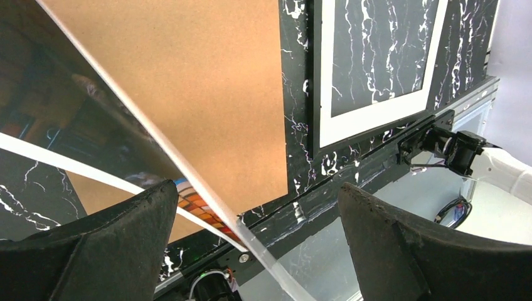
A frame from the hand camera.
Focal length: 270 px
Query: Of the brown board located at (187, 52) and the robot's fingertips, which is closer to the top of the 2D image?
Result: the brown board located at (187, 52)
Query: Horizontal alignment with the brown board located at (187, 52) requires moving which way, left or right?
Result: left
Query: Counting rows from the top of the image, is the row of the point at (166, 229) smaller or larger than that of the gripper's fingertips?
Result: larger
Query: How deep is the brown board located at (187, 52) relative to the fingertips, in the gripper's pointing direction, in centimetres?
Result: 22.3
